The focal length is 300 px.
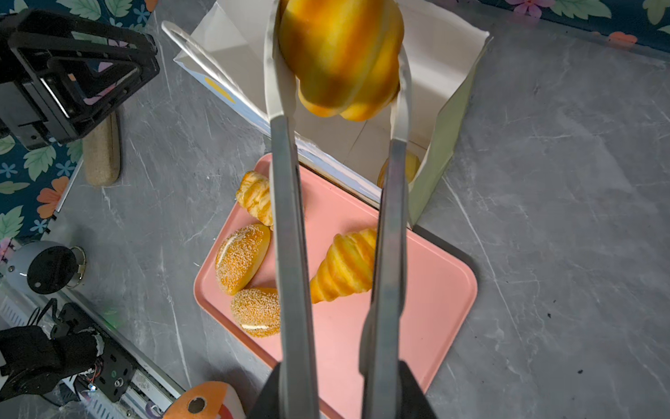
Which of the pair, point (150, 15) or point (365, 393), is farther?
point (150, 15)

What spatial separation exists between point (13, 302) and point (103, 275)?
9.14 inches

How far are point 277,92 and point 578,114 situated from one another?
1.493 ft

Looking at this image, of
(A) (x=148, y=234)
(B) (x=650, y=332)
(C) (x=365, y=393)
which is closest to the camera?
(C) (x=365, y=393)

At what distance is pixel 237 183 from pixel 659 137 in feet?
1.956

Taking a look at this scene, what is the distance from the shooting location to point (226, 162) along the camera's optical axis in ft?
1.767

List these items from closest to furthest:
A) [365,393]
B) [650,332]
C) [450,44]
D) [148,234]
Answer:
1. [365,393]
2. [450,44]
3. [650,332]
4. [148,234]

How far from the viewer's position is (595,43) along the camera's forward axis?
40.6cm

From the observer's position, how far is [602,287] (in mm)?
368

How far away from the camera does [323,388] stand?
44.0cm

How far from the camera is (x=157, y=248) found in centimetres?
55.6

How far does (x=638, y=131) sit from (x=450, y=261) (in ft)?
0.920

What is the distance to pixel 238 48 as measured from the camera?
27.9 cm

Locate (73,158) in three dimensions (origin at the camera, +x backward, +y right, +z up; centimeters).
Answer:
(-69.0, -59.4, 10.9)

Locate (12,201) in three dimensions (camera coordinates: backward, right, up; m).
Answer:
(-0.633, -0.666, 0.016)

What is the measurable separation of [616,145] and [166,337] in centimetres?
72.5

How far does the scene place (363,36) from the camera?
0.412 feet

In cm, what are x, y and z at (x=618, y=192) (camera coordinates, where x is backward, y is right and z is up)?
(-37.5, 35.7, 2.0)

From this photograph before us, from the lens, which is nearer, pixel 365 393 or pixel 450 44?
pixel 365 393

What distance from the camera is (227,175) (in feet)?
1.754

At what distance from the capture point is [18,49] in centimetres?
19.0

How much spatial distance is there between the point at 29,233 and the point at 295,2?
34.55 inches

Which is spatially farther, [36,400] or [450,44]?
[36,400]
